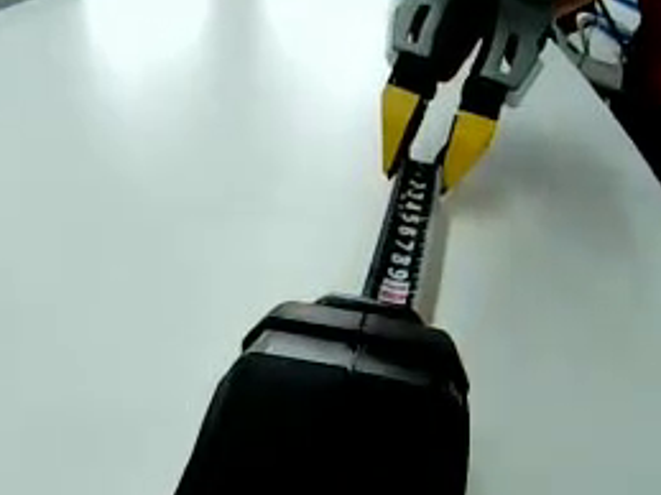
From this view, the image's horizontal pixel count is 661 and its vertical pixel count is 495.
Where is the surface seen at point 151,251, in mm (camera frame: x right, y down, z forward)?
(-85, 0, 251)

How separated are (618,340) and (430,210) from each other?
111 millimetres

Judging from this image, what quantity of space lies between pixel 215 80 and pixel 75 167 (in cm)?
17.6

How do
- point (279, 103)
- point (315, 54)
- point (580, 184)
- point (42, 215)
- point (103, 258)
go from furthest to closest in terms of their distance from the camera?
1. point (315, 54)
2. point (279, 103)
3. point (580, 184)
4. point (42, 215)
5. point (103, 258)

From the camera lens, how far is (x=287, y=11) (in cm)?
72.1

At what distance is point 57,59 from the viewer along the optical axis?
21.52 inches

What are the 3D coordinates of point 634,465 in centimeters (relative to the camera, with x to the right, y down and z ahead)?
(11.3, 7.6, 16.6)

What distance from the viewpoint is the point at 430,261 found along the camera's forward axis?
0.835ft

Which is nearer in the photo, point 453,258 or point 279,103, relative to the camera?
point 453,258

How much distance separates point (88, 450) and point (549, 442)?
0.531 ft

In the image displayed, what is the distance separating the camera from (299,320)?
0.094m

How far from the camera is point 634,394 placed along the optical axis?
0.635ft

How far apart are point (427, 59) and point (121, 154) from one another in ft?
0.652

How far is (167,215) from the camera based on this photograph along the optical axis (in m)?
0.276

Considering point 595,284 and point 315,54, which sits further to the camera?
point 315,54

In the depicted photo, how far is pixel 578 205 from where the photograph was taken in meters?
0.316

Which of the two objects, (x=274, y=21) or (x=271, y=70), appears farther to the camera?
(x=274, y=21)

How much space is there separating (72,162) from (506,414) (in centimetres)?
29.9

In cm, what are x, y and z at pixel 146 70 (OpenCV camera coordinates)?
(-17.4, -17.6, 48.7)

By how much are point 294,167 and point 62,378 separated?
0.188 metres

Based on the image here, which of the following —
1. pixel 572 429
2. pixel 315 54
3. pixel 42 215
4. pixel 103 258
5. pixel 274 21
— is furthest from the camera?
pixel 274 21

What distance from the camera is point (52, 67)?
518 mm

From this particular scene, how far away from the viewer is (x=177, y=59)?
0.512 meters
